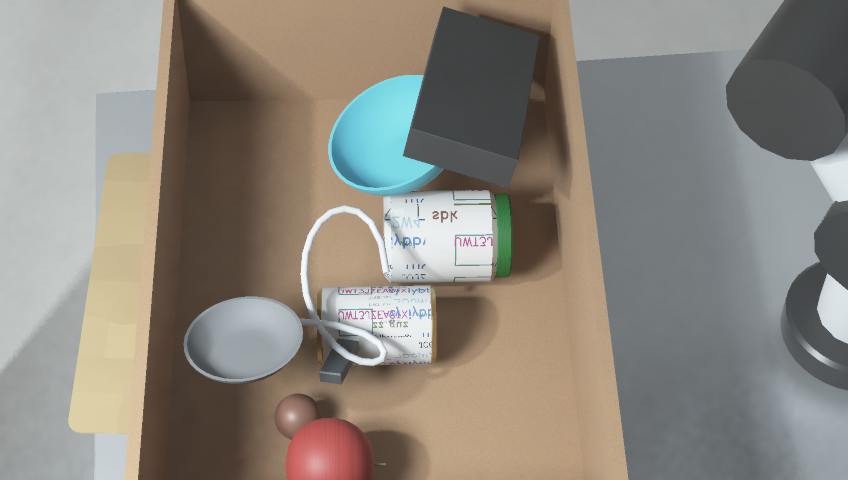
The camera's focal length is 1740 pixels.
Ranking the block at (338, 363) and the point at (585, 37) by distance from the camera, which comes out farther?
1) the block at (338, 363) 2) the point at (585, 37)
Answer:
2
What's the range from the camera to the ball at (295, 414)?
1) 252 centimeters 2) 156 centimeters
Answer:
2
Range to the point at (569, 98)?
1) 100 centimeters 2) 164 centimeters
Answer:
2
